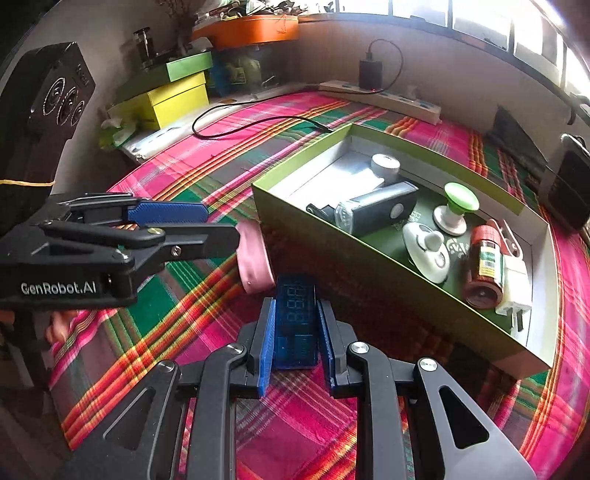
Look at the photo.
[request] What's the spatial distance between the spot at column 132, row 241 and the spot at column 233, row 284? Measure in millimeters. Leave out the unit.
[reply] 80
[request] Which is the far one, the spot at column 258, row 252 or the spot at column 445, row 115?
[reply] spot at column 445, row 115
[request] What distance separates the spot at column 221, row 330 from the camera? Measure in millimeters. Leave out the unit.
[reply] 126
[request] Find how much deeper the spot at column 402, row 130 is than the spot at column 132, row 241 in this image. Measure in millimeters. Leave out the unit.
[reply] 198
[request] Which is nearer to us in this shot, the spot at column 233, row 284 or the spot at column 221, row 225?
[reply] spot at column 221, row 225
